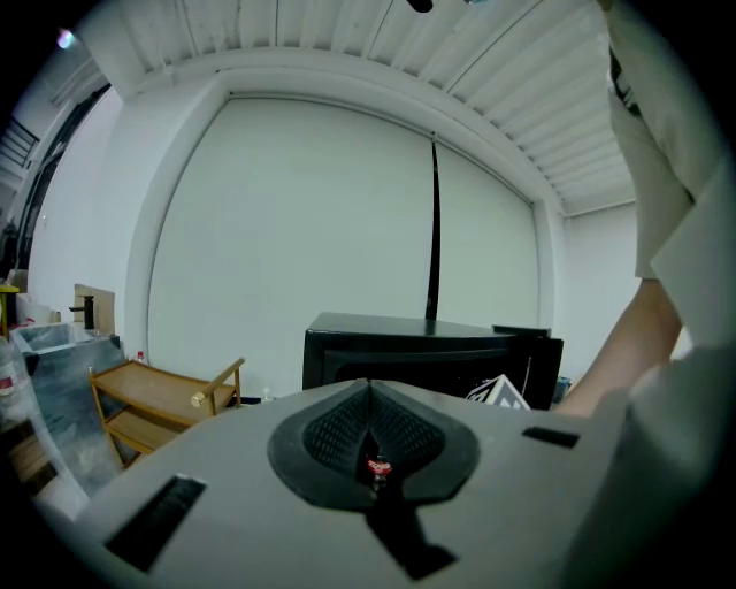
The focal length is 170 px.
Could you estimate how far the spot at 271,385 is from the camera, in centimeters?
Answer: roughly 83.9 cm
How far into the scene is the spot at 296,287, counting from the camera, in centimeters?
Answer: roughly 89.2 cm
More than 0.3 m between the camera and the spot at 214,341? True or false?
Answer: true
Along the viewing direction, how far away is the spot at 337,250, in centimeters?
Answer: roughly 96.4 cm
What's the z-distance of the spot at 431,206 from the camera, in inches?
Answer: roughly 46.8 in
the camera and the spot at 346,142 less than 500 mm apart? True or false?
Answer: false
